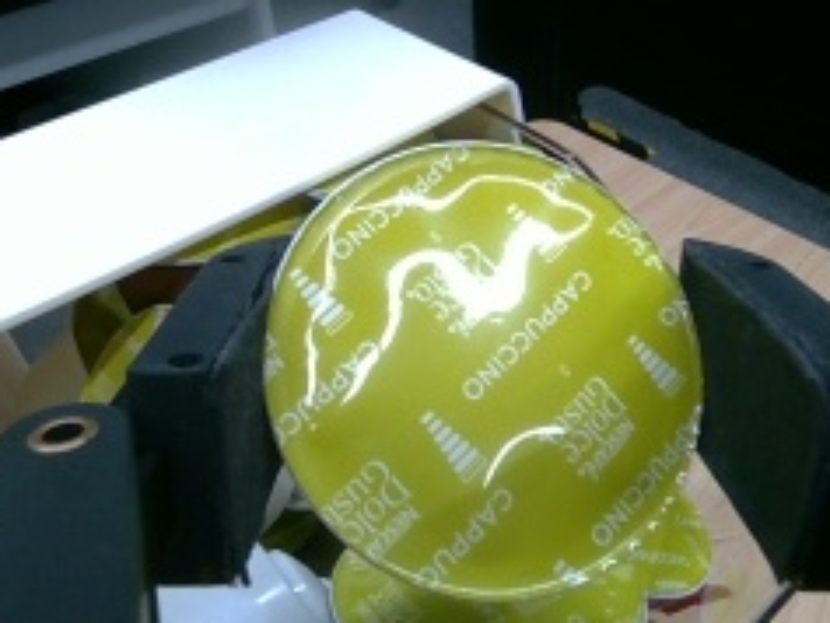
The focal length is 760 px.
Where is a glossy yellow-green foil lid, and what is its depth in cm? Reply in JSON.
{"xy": [485, 386], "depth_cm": 7.5}
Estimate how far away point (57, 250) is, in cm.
14.1
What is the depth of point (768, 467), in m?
0.08
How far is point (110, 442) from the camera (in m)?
0.07
